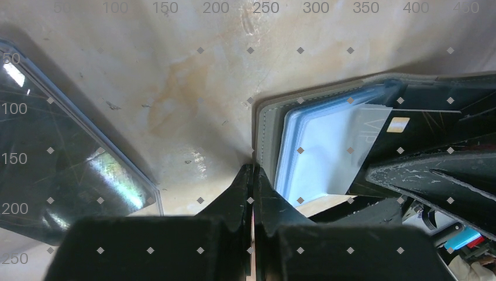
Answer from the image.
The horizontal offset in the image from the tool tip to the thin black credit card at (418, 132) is ten centimetres to the right.
